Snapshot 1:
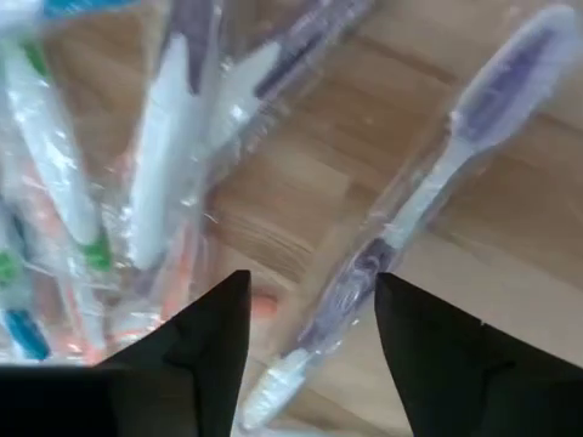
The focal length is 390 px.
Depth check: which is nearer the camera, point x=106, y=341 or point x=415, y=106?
point x=415, y=106

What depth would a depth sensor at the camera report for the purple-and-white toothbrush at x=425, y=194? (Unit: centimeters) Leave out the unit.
10.8

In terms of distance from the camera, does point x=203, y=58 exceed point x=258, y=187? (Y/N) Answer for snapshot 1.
N

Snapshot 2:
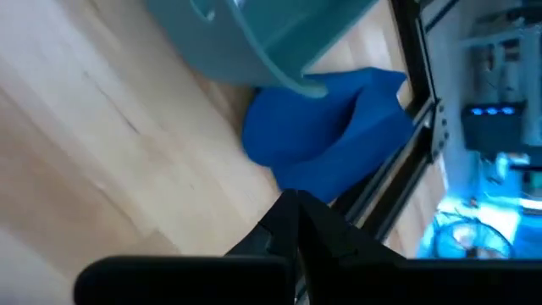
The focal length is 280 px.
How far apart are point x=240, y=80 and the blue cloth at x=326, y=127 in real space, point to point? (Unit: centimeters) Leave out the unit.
11.0

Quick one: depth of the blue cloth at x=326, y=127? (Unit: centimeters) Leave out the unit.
22.5

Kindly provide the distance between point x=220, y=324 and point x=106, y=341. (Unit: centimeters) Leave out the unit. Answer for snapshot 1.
11.4

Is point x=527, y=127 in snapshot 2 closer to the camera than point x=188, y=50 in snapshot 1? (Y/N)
N

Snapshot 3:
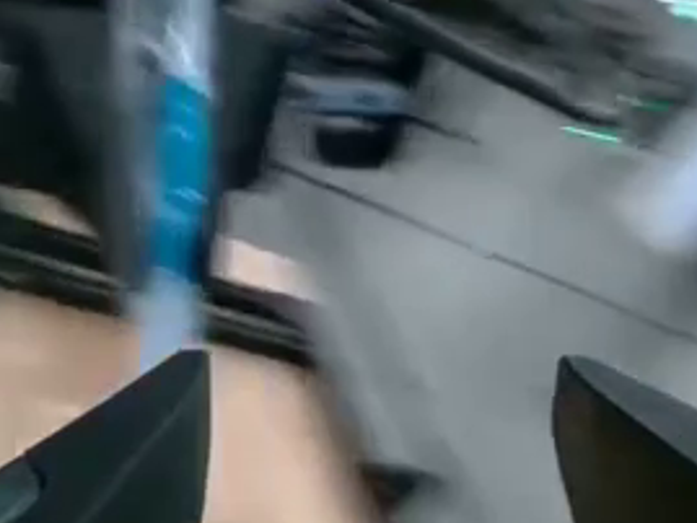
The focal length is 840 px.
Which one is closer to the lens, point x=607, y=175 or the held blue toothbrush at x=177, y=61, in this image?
held blue toothbrush at x=177, y=61

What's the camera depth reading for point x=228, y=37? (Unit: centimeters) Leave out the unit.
23.2

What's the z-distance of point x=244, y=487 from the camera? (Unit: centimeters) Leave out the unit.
63.4

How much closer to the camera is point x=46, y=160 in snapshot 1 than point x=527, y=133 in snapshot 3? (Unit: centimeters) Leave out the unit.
595.9

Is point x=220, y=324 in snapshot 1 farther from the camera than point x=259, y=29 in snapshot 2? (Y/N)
N

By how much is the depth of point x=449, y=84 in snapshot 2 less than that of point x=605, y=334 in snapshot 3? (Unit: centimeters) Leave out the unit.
182.6

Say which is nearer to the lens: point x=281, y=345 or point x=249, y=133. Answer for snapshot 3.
point x=249, y=133

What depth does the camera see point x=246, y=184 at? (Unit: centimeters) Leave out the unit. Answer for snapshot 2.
19.3

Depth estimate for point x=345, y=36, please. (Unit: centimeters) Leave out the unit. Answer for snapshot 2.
25.3

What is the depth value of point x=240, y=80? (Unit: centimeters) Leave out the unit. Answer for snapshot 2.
13.3

